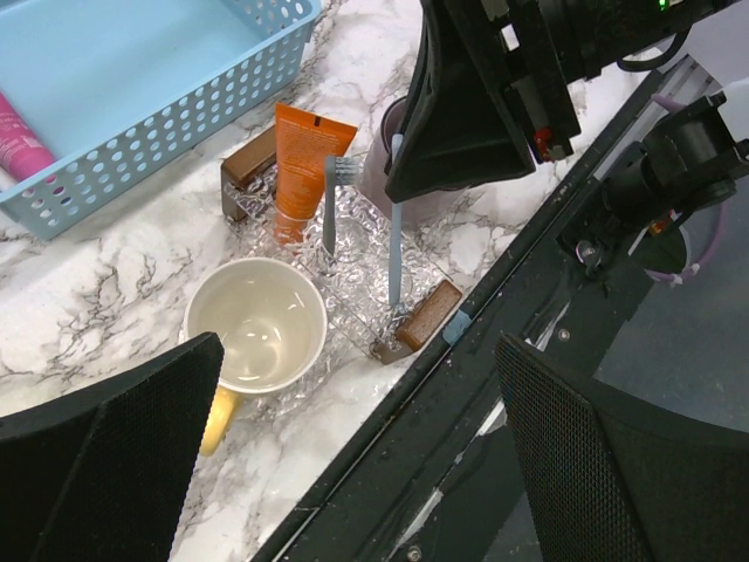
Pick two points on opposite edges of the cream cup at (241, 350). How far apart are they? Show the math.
Actual size ≈ 7.3 cm
Edge pixels: (193, 295), (277, 391)
Size in pixels = √((277 - 193)² + (391 - 295)²) = 128 px
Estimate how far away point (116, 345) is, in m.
0.34
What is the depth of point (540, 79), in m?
0.17
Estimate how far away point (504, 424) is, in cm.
40.2
